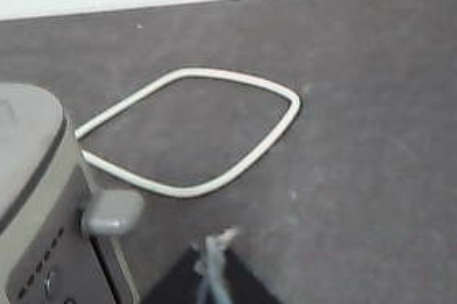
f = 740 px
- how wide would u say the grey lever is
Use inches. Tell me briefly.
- I'd estimate 1.1 inches.
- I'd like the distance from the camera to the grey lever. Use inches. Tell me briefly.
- Roughly 14.3 inches from the viewpoint.
